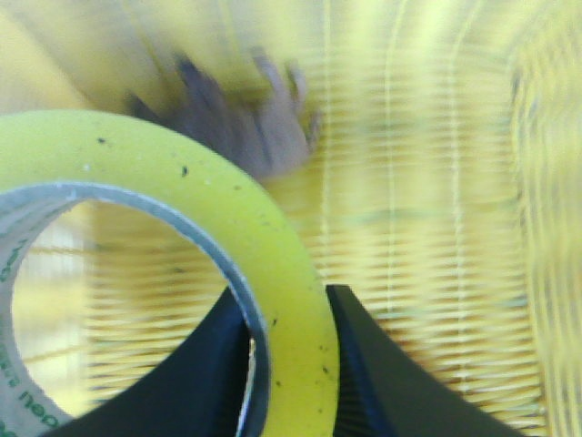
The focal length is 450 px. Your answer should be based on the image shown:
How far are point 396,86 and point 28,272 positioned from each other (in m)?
0.186

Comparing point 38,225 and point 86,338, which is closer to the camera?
point 38,225

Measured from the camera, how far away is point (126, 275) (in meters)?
0.216

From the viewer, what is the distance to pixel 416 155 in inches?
8.94

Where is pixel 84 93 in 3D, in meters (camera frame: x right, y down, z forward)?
(-0.094, -0.053, 0.209)

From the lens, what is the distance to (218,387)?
0.068 m

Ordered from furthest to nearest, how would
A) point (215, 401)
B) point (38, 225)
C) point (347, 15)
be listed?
point (347, 15)
point (38, 225)
point (215, 401)

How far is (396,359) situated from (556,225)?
18.0 centimetres

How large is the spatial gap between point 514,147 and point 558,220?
1.66 inches

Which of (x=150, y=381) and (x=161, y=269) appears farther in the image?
(x=161, y=269)

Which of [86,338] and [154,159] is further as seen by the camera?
[86,338]

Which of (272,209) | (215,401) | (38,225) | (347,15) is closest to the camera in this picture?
(215,401)

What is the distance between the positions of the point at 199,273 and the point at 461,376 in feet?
0.441

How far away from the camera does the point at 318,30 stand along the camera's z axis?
8.26 inches

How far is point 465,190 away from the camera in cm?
22.7

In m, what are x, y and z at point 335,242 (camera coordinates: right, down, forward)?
(0.023, 0.017, 0.221)

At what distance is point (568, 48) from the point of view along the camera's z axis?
0.685 feet

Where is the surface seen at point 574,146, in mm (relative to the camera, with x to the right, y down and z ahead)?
(132, -28, 208)

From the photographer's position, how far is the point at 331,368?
0.078m

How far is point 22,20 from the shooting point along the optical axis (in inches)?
6.87

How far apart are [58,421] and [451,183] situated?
0.192 meters

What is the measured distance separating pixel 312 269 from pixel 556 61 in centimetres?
19.5

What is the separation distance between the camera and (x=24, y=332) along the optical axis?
177 millimetres
